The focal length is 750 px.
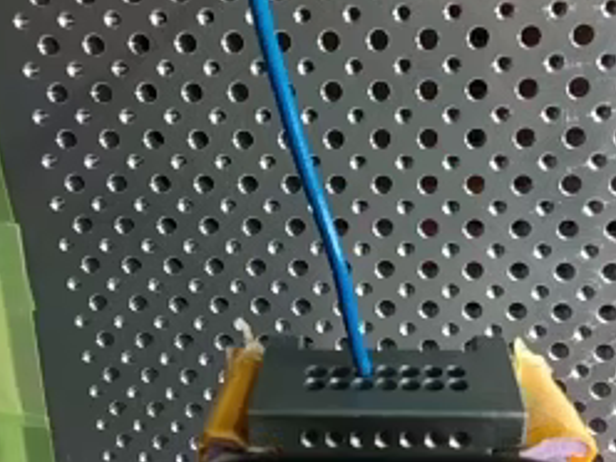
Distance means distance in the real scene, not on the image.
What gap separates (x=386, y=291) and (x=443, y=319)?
3.0cm

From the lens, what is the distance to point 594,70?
0.957 ft

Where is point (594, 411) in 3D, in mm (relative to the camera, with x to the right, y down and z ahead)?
(136, 86, 342)

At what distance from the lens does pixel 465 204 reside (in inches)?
12.61

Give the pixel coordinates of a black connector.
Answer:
(386, 393)

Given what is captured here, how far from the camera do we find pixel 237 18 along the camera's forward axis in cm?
31.2

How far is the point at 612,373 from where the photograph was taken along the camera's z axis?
33.4cm

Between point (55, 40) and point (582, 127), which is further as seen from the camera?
point (55, 40)

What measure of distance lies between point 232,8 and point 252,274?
0.117 m

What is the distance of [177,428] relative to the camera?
394 millimetres

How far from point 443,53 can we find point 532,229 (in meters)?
0.085

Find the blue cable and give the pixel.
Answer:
[306,175]

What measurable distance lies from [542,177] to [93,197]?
7.92 inches

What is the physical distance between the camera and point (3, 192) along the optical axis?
1.186 feet

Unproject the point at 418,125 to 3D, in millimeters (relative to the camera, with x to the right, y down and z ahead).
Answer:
(46, -44, 313)

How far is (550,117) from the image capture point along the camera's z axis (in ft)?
0.997

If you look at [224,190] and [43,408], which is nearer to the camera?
[224,190]

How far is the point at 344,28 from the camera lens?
306 mm

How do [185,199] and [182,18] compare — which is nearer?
[182,18]
